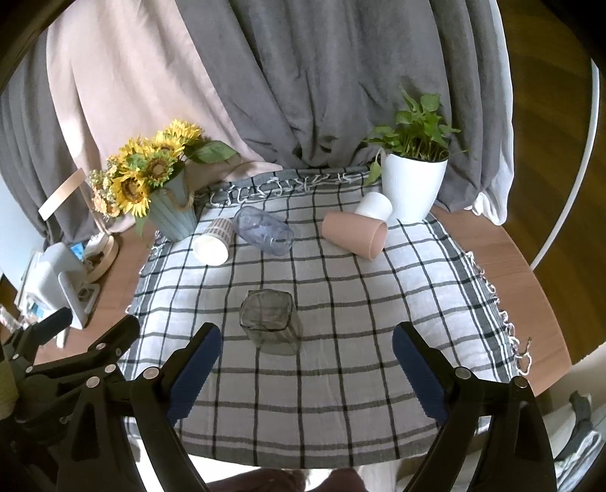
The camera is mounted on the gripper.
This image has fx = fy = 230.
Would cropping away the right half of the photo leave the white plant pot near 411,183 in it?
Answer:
no
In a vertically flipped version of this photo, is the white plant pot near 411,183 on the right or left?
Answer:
right
